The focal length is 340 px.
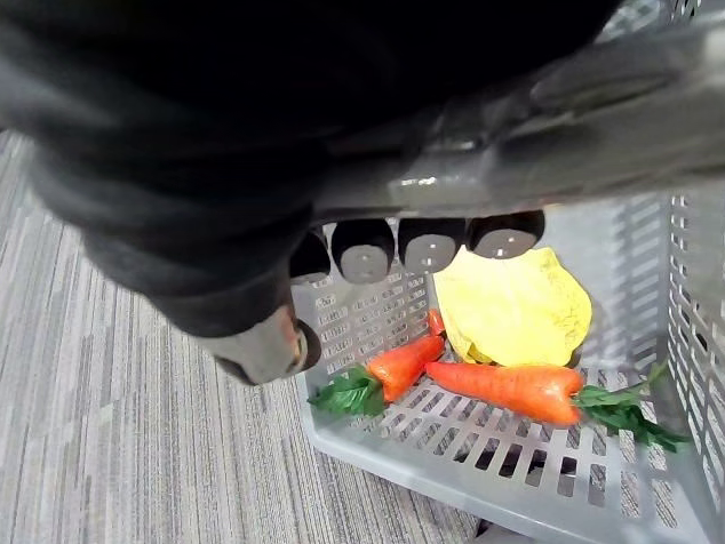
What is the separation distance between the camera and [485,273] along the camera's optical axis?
33.0 centimetres

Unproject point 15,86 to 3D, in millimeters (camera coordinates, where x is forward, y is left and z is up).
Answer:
(40, 41, 22)

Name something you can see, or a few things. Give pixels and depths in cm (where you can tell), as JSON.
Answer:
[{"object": "basket", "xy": [698, 295]}, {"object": "smaller carrot", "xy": [400, 366]}, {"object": "yellow vegetable", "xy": [512, 308]}, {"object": "larger carrot", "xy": [501, 388], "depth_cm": 28.5}]

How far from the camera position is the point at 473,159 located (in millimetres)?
65

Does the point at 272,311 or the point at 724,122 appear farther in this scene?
the point at 272,311

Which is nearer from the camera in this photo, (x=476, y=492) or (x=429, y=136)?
(x=429, y=136)

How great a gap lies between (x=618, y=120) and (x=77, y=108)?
7.5cm

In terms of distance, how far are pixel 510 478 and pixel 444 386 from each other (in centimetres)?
10.9

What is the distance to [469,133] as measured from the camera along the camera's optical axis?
0.064 meters

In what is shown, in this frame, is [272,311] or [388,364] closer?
[272,311]

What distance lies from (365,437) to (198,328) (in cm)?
23.9

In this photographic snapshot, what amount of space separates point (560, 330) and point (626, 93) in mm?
293

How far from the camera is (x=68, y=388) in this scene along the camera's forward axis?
2.457 ft

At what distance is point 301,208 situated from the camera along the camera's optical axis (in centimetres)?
6.4

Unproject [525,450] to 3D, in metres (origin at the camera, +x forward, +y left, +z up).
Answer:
(0.245, -0.117, -0.128)

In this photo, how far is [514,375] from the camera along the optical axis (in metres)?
0.288

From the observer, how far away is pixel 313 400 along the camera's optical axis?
0.951 feet

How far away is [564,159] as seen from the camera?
0.060 meters
